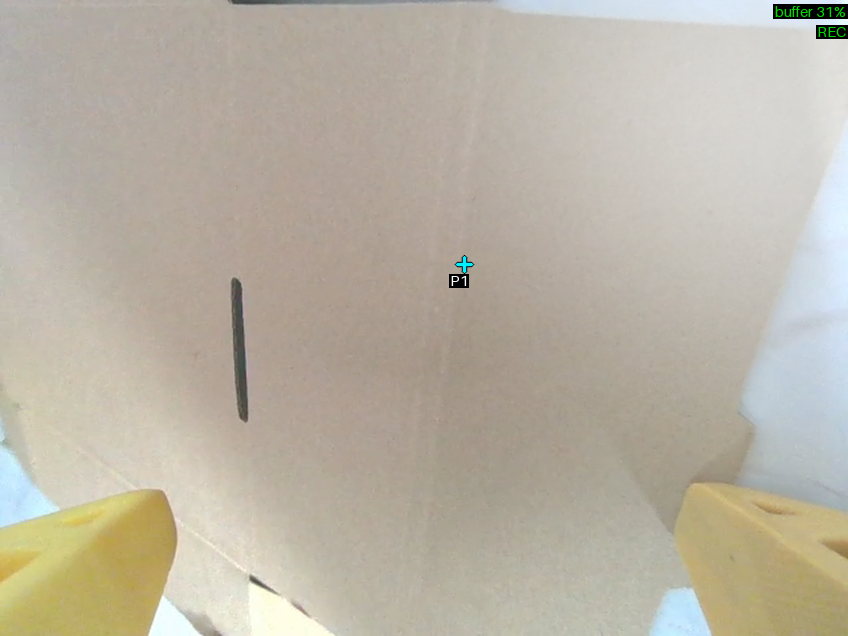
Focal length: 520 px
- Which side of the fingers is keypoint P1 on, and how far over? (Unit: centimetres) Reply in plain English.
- 0.7 cm right or so.
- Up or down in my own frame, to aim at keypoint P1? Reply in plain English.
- Should be up.
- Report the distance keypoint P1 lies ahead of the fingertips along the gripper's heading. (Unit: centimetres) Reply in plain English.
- Roughly 2.7 cm ahead of the tips.
